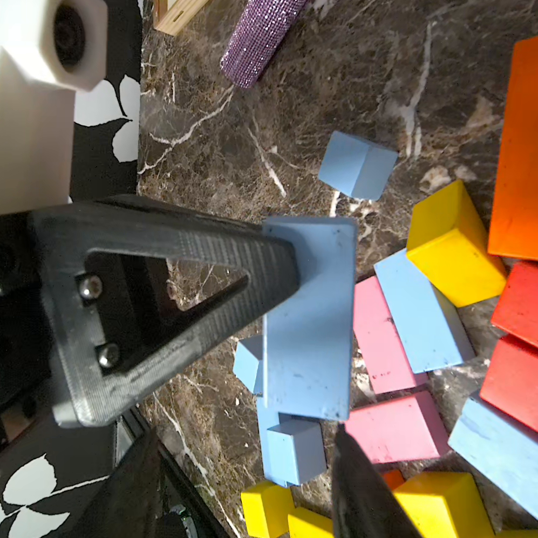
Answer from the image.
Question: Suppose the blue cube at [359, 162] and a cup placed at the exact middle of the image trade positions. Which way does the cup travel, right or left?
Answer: right

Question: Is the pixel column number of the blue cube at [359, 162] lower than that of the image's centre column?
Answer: no

